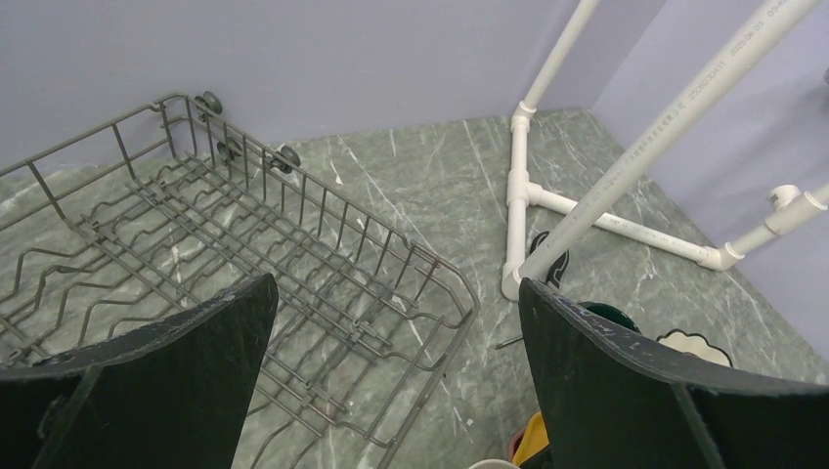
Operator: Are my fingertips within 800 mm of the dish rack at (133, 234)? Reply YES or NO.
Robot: YES.
